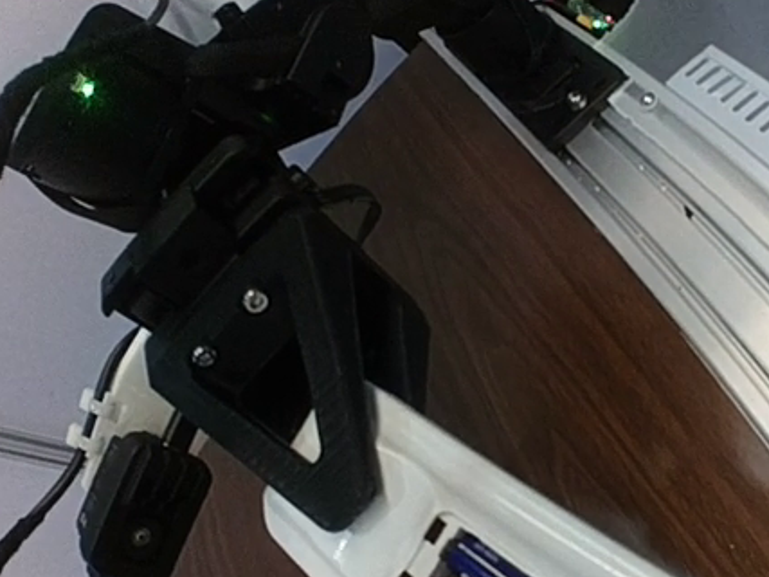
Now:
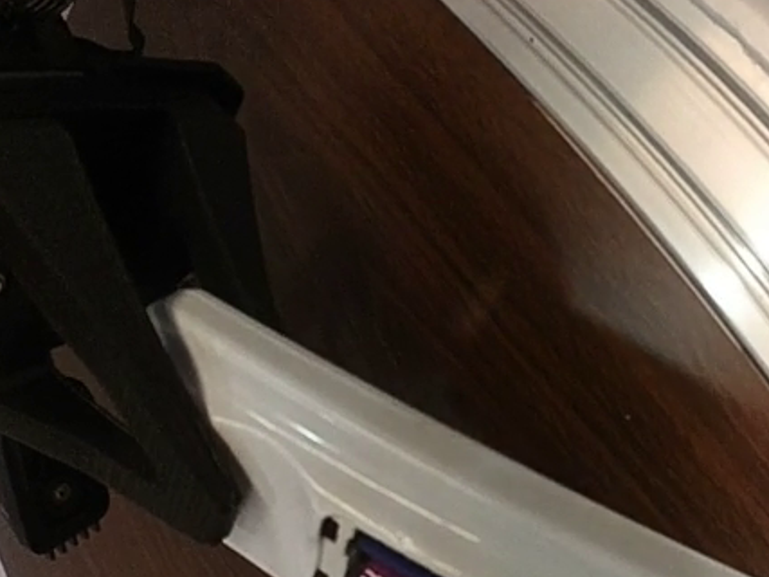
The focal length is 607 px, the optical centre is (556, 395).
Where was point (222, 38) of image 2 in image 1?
[443, 248]
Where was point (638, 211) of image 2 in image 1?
[746, 409]
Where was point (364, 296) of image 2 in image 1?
[550, 455]
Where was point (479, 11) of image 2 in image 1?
[645, 264]
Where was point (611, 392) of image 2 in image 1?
[721, 529]
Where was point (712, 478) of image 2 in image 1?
out of view
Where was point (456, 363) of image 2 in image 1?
[615, 506]
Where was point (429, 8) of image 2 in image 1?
[609, 256]
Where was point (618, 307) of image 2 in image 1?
[729, 472]
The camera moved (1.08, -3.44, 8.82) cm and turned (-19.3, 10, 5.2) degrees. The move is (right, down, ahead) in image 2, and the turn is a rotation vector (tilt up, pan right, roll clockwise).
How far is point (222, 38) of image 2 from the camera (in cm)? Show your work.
In image 1: (443, 248)
Lens distortion: too large to triangulate
Estimated depth ≈ 23.0 cm
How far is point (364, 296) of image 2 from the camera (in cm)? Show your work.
In image 1: (550, 455)
Lens distortion: too large to triangulate
Estimated depth ≈ 21.0 cm
